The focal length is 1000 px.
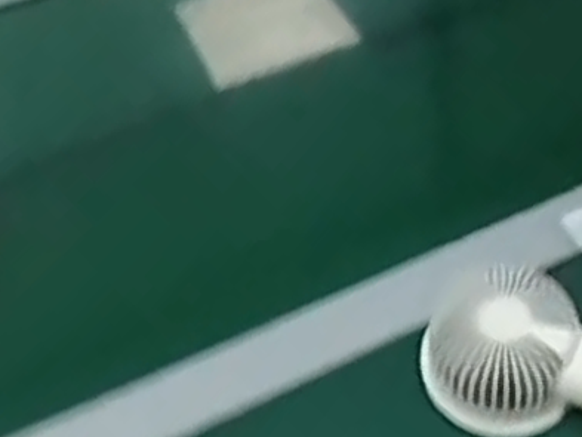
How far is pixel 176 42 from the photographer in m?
1.251

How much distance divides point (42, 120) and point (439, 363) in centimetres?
79.2

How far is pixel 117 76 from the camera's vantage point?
124.6cm

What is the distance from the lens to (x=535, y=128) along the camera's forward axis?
1045 mm

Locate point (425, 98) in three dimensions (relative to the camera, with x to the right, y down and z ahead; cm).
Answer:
(14.6, -13.0, 107.0)

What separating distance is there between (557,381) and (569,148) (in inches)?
22.72

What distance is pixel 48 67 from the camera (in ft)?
3.915

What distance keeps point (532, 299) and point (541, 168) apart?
1.796ft

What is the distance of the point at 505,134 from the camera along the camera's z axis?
3.480ft

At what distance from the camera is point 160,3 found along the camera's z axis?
120.4cm

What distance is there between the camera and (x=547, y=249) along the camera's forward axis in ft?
2.019

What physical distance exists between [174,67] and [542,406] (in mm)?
845

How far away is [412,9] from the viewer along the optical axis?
100.5cm

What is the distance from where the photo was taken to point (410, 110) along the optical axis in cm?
108.1

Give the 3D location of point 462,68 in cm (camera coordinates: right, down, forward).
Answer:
(18.2, -15.8, 103.6)

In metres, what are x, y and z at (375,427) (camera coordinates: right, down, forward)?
(0.047, 0.112, 0.552)
